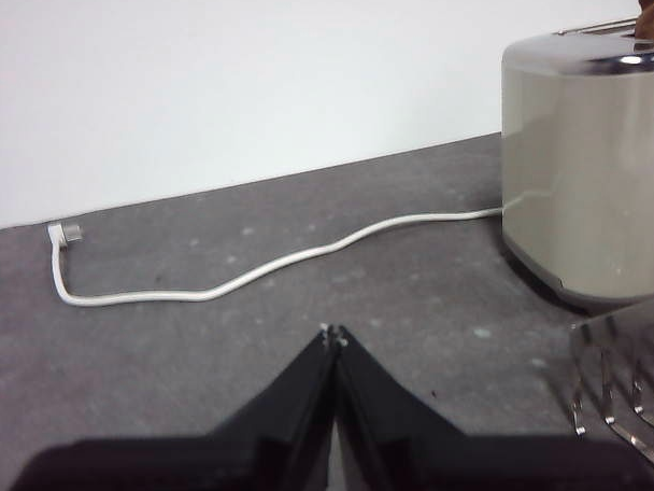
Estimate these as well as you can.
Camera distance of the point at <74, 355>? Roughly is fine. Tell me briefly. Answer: It's 16 inches away.
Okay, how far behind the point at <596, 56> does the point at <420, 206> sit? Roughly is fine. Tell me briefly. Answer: The point at <420, 206> is farther by 12 inches.
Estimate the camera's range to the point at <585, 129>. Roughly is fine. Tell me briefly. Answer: 11 inches from the camera.
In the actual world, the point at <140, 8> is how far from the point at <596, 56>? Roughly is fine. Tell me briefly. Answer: Around 22 inches, point to point.
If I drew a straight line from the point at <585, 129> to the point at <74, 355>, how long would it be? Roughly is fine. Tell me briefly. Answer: ~16 inches
